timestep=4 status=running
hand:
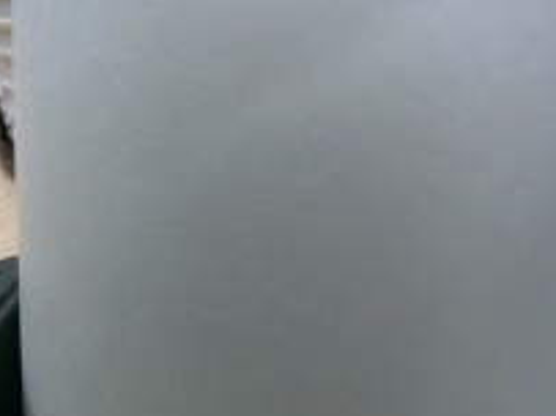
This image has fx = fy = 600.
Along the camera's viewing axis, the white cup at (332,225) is 5.1 cm out.
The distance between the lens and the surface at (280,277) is 5.2 cm.
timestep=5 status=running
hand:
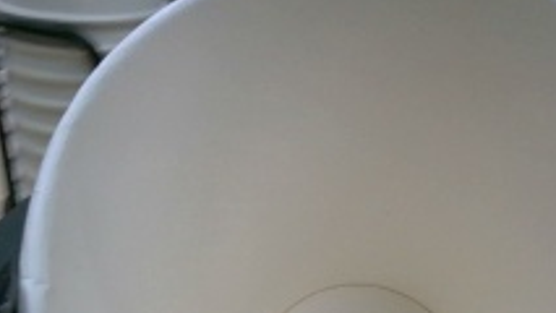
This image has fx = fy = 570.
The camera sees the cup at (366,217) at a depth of 11.9 cm.
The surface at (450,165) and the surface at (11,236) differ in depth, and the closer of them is the surface at (11,236).
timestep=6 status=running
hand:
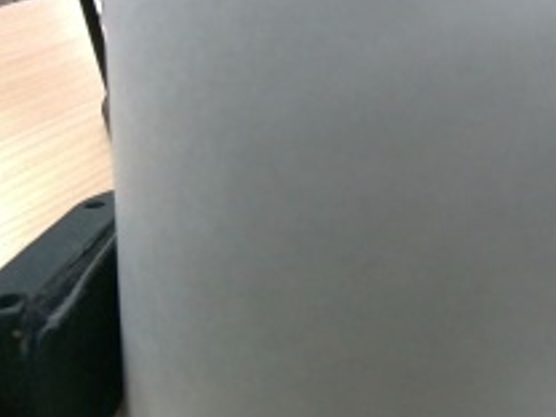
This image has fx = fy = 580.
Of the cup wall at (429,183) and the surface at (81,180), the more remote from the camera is the surface at (81,180).
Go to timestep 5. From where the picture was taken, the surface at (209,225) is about 10.1 cm away.
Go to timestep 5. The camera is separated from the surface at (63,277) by 6.9 cm.
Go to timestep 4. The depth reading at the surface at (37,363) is 6.6 cm.
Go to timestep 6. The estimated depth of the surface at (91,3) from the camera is 25.4 cm.
